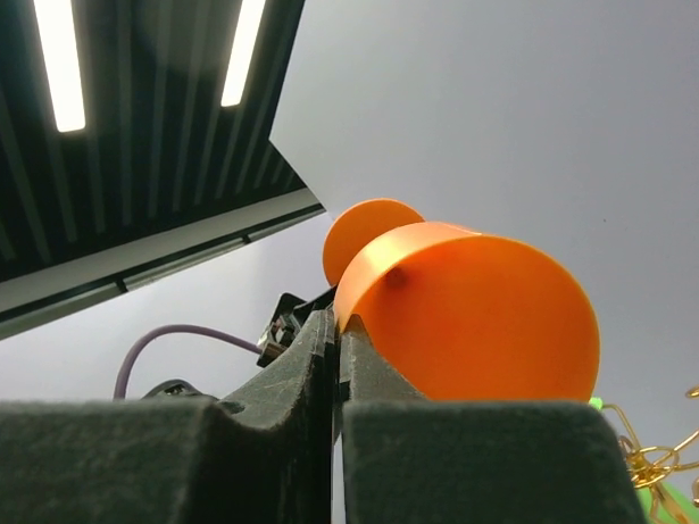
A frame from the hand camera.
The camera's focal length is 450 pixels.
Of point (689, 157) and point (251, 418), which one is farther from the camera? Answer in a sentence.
Of point (251, 418) and point (689, 157), the one farther from the camera is point (689, 157).
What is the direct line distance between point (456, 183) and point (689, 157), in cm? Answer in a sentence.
From point (456, 183) to point (689, 157) it is 37.0 centimeters.
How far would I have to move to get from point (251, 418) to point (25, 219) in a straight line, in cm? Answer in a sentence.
The distance of point (251, 418) from point (25, 219) is about 286.9 centimeters.
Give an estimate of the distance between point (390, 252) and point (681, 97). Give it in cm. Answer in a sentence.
From point (390, 252) to point (681, 97) it is 57.1 centimeters.
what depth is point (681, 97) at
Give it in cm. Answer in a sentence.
The camera depth at point (681, 97) is 52.3 centimeters.
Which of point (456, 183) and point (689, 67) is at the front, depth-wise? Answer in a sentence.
Between point (456, 183) and point (689, 67), the one more in the foreground is point (689, 67).
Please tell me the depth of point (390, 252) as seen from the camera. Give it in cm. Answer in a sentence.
Point (390, 252) is at a depth of 14.8 centimeters.
